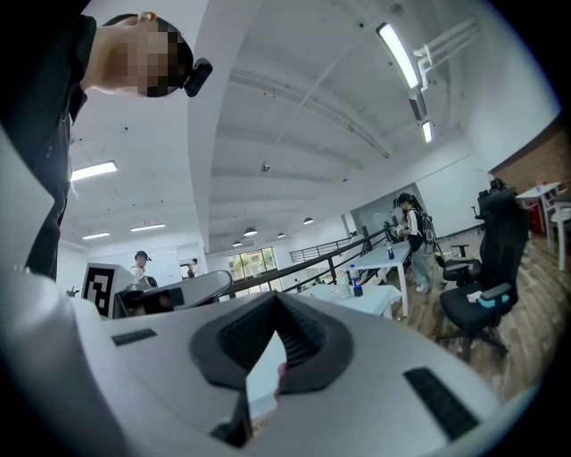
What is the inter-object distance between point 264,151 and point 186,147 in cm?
182.3

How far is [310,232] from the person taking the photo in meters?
7.523

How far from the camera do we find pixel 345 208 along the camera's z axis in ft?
19.444

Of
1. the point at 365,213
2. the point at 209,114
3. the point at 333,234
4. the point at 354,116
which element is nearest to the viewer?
the point at 209,114

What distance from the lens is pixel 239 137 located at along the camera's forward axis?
2.365m

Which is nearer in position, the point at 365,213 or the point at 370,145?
the point at 370,145

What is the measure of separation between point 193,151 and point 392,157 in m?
6.297

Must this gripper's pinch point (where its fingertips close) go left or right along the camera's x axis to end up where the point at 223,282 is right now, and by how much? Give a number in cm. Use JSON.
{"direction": "left", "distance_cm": 7.2}

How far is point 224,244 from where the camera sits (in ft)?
24.152

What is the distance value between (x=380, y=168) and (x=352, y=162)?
1.284 metres

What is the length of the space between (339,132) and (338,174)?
259.4 cm

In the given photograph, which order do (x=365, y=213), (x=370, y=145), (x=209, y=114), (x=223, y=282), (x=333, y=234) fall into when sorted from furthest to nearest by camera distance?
(x=333, y=234)
(x=365, y=213)
(x=370, y=145)
(x=209, y=114)
(x=223, y=282)

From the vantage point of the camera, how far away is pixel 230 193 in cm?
457.7

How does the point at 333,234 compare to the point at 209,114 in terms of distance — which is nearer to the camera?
the point at 209,114

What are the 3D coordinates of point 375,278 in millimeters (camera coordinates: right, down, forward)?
(2114, 1103, 2496)

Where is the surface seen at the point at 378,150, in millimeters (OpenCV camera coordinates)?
(3354, -2603, 3555)

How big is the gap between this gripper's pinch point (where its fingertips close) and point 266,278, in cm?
133.4

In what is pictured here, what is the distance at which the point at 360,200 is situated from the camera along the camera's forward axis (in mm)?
5334

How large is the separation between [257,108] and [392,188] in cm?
537.2

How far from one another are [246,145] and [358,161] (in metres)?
4.220

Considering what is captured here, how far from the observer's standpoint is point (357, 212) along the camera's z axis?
5924 mm

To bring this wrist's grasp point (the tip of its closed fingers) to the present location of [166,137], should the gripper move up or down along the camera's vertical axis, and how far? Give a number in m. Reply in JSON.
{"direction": "up", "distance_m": 1.767}

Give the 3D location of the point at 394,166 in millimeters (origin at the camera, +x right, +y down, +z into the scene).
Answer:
(4445, -2355, 3970)

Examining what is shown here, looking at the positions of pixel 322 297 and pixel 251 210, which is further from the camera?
pixel 251 210

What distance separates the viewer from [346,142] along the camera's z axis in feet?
10.852

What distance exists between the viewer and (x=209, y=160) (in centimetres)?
110.8

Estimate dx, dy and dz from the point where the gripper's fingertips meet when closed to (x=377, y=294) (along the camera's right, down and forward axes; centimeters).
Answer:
(68.0, 39.8, 63.7)
